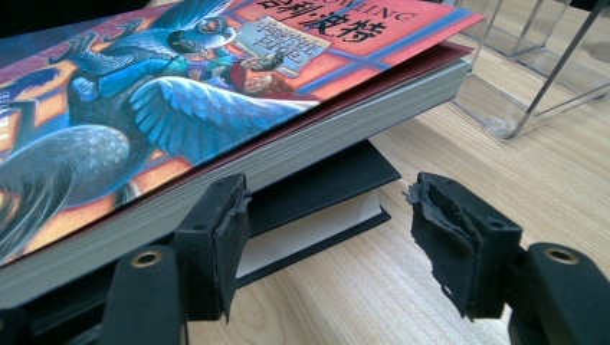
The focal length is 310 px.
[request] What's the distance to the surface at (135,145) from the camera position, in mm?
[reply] About 111 millimeters.
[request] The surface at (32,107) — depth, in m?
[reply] 0.131 meters or so.
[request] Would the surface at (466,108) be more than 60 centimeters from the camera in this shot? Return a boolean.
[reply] False
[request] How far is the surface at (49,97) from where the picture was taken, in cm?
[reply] Around 13.6 centimeters.
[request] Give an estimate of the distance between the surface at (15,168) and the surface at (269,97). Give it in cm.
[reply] approx 9.1 centimeters
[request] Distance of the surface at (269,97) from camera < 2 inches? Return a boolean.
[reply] False
